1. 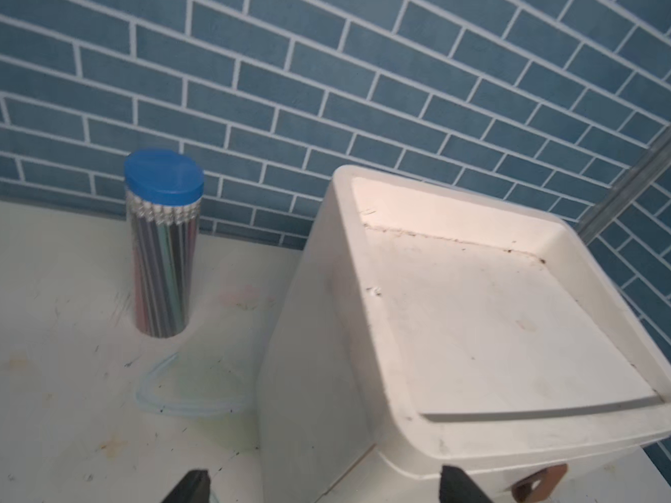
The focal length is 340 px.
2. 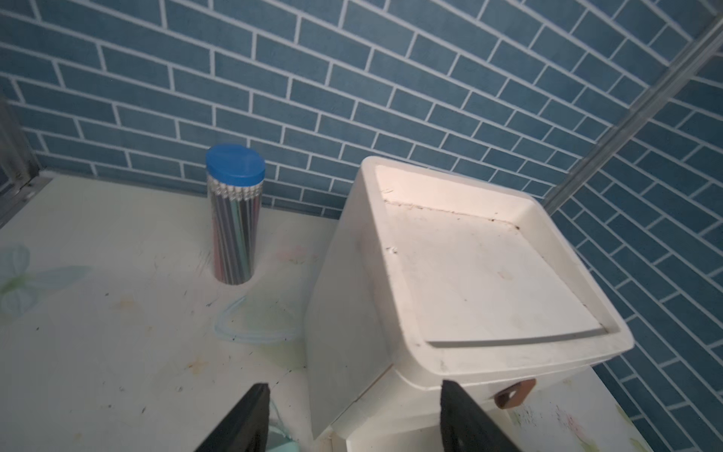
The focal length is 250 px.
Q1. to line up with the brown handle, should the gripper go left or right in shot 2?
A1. right

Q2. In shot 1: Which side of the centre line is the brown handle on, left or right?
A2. right

